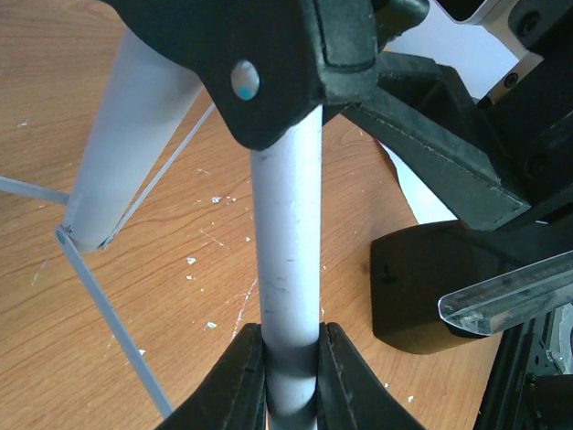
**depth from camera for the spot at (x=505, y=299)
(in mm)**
272 mm

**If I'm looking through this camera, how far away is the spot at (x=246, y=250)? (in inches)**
11 in

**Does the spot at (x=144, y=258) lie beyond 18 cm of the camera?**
yes

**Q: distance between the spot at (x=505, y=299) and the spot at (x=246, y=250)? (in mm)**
203 mm

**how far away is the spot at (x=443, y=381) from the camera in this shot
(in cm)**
36 cm

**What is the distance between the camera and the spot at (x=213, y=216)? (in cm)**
28 cm

